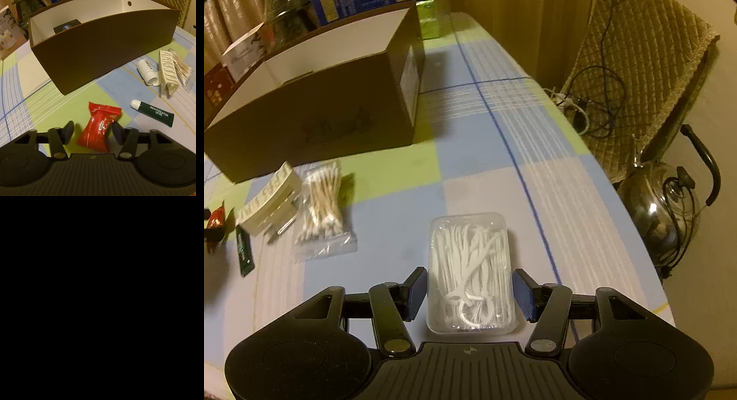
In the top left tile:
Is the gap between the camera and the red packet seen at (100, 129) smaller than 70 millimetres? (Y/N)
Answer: N
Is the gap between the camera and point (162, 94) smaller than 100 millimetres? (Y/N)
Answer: N
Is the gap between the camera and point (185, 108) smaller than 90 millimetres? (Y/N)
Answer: N
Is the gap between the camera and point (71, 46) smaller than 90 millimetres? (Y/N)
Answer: N
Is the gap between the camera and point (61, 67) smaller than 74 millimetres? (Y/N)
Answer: N
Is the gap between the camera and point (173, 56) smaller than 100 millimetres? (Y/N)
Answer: N
